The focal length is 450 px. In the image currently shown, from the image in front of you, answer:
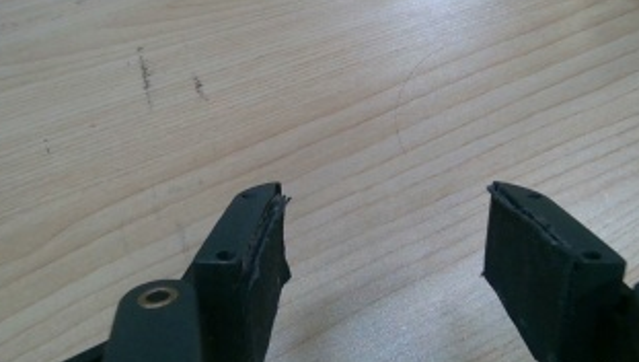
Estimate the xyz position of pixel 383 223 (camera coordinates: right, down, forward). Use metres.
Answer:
(0.021, 0.014, 0.145)

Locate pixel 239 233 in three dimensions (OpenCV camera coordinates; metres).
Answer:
(-0.014, 0.009, 0.081)

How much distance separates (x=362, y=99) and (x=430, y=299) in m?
0.083

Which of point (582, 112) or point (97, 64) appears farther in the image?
point (97, 64)

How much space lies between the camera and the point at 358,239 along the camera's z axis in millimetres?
143

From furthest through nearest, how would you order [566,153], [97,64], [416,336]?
1. [97,64]
2. [566,153]
3. [416,336]

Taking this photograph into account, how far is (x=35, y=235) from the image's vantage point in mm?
159

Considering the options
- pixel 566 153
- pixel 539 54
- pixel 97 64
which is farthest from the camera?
pixel 97 64

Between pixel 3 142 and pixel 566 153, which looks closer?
pixel 566 153

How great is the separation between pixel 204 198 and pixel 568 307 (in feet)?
0.400

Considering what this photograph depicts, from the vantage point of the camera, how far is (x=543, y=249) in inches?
2.93

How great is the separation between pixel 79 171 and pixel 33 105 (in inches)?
1.91

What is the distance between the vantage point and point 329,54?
19.3 cm

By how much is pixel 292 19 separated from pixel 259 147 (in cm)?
7.5

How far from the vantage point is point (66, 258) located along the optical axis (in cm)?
15.3

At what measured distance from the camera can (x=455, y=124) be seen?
16.4 cm

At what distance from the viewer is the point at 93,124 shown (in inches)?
7.33

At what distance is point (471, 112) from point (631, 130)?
5.6cm

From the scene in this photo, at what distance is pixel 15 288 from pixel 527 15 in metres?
0.224

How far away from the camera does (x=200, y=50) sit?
20.4 centimetres

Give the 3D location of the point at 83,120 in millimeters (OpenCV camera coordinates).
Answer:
(-97, -25, 188)

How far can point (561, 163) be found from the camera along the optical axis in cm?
15.0

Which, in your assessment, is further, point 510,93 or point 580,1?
point 580,1
